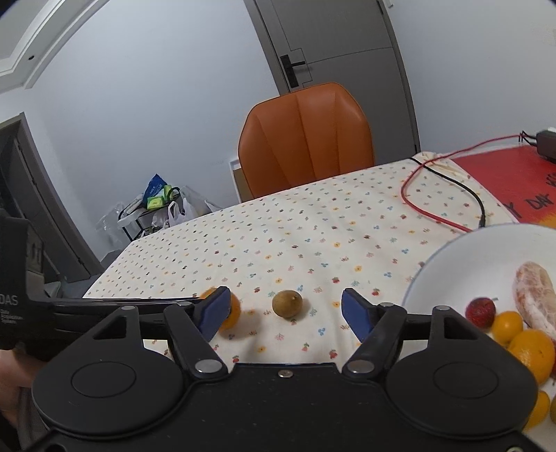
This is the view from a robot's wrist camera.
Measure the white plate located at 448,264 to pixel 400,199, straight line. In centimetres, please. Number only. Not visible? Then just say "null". 17.4
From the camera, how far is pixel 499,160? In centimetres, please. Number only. 33.1
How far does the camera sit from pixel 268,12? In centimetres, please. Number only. 126.8
